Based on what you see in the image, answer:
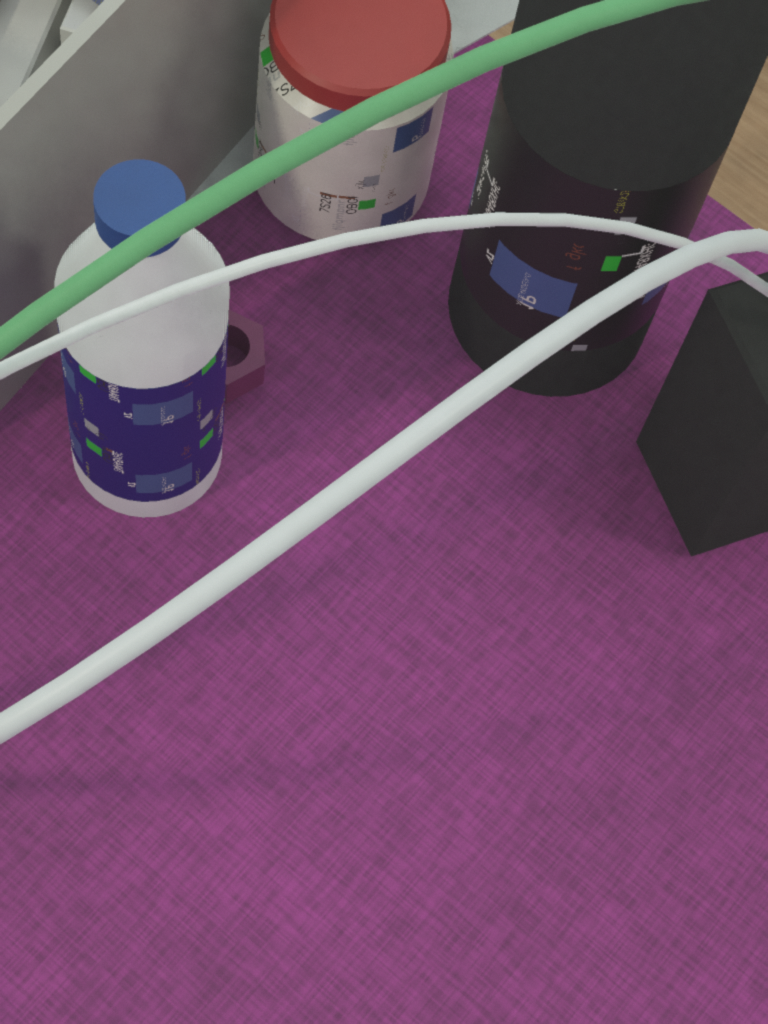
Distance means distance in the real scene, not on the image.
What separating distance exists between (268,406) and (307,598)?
8.8 centimetres

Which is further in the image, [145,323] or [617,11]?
[145,323]

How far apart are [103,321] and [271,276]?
0.335 m

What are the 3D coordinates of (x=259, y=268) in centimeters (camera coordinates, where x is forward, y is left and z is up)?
(52.9, 3.4, 6.7)

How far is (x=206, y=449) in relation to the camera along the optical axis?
758mm

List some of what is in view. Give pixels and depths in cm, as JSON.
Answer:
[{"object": "bottle", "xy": [147, 360], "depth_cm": 67.0}]

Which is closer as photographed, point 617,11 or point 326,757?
point 617,11

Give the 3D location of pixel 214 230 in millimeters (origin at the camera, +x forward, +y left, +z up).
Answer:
(847, 74, 123)

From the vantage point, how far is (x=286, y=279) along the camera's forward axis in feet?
2.756

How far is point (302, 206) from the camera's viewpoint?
823 mm

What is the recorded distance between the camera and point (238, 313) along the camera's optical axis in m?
0.831

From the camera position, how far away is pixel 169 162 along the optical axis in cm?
80.6

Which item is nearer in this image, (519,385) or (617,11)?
(617,11)

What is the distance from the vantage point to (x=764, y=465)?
2.398ft

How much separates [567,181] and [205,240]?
0.430 ft

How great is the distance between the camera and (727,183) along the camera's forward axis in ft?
5.535

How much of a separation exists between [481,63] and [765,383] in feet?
0.810

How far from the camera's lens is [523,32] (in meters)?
0.487
